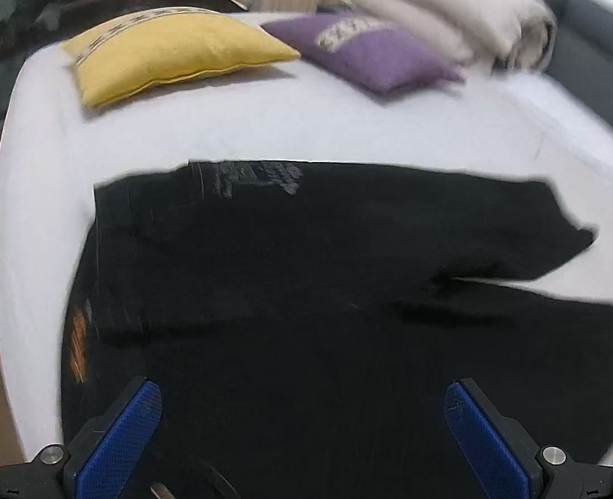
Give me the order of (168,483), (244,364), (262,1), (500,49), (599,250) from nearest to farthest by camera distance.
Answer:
(168,483), (244,364), (599,250), (500,49), (262,1)

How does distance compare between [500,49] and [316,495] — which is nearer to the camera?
[316,495]

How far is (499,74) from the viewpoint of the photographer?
3.799 ft

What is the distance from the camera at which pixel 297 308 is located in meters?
0.287

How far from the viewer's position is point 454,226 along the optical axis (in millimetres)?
425

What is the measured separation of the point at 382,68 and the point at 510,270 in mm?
555

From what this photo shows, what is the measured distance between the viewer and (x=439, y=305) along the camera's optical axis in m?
0.318

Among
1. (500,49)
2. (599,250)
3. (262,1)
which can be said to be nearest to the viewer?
(599,250)

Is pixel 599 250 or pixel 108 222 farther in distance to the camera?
pixel 599 250

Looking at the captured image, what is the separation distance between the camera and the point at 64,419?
18.1 cm

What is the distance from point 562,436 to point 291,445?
11.50 inches

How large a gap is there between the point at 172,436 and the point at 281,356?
0.337ft

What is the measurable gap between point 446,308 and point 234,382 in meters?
0.214

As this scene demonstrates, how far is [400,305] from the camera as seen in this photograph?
0.311m

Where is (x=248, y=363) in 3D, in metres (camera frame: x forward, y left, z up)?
(0.244, 0.044, -0.083)

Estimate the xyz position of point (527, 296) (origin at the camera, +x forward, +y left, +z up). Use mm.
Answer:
(363, -275, -51)

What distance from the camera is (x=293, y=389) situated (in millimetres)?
239

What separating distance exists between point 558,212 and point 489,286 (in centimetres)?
35.5

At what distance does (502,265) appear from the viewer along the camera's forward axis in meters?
0.395

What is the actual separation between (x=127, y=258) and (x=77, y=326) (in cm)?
7.4

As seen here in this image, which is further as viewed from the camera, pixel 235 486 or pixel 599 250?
pixel 599 250

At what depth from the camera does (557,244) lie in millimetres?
474

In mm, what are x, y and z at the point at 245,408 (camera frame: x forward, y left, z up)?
(220, 43, -110)
